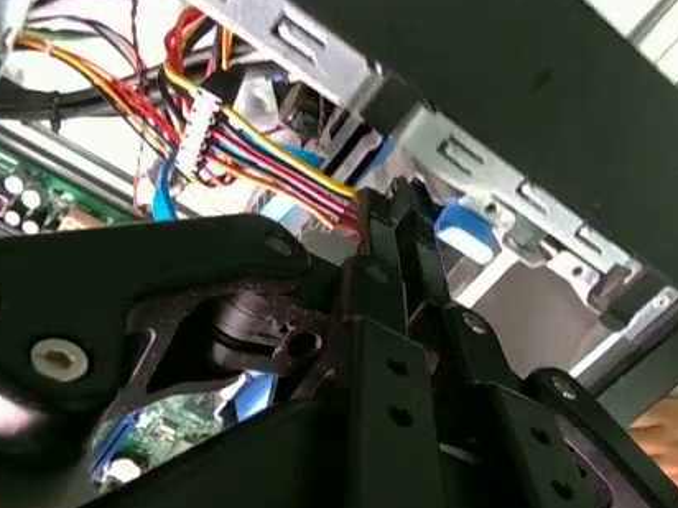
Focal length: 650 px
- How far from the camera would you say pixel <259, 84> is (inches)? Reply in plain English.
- From where the picture was taken, pixel <259, 84> is about 12.4in away.
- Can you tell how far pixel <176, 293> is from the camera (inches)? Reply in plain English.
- Pixel <176, 293> sits 3.6in from the camera.
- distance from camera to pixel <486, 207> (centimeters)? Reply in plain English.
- In this image, the depth of pixel <486, 207> is roughly 18.1cm.
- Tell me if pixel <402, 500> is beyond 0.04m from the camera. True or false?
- true
